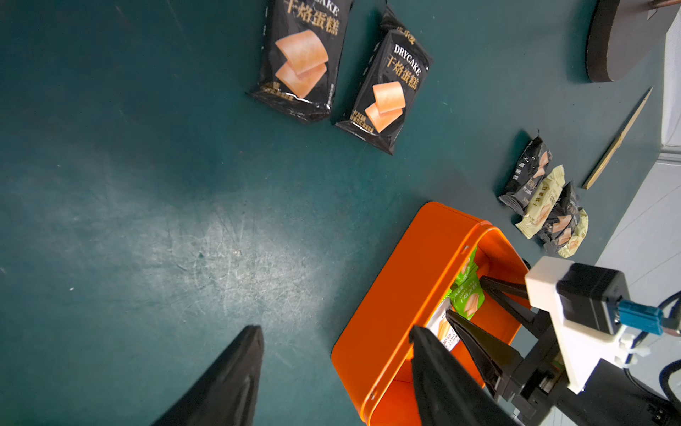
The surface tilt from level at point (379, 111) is 2 degrees.
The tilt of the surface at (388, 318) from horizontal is 89 degrees.
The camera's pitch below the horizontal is 55 degrees.
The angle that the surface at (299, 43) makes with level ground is 8 degrees.
